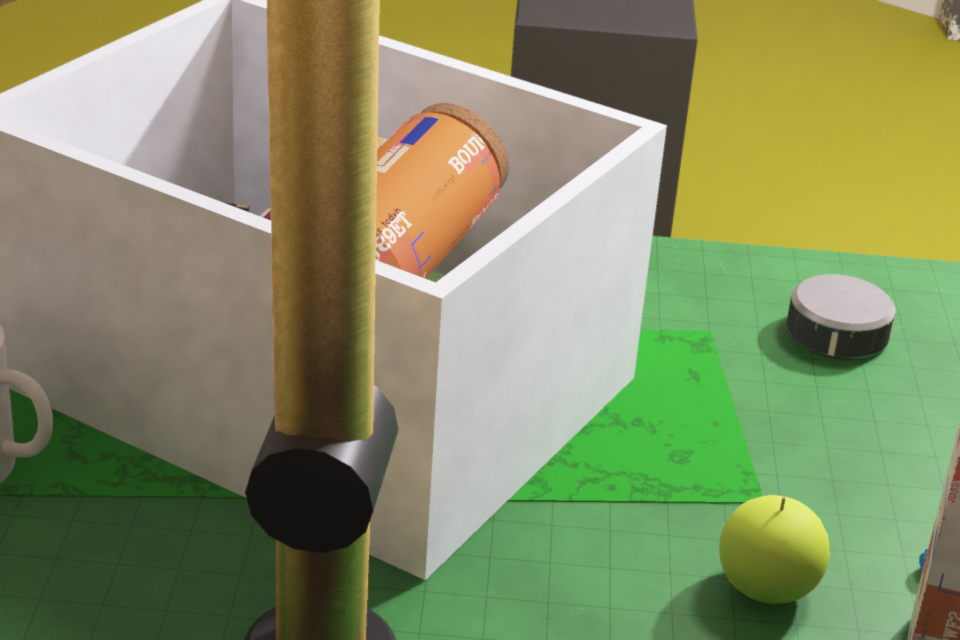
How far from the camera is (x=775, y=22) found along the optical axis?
4.307 metres

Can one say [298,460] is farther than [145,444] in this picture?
No

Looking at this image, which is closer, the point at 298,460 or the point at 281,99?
the point at 281,99

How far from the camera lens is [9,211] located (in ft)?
4.139

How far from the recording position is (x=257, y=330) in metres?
1.178

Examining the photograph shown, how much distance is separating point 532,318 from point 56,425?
371mm

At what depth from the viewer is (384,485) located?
1177 mm

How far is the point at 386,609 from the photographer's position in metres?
1.171

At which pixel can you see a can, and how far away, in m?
(840, 317), 1.449 m

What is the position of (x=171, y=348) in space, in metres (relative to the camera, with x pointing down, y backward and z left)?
(0.020, -1.232, 0.211)

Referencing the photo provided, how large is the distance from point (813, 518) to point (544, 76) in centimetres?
178.1

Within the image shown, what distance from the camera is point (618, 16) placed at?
2881 mm

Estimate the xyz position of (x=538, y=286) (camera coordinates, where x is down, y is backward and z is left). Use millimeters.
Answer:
(-22, -1197, -39)

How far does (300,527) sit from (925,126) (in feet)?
10.182

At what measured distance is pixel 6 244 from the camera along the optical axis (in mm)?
1279

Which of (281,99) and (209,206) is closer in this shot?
(281,99)

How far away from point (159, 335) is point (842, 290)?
1.898ft

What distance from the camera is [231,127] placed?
1.512 meters
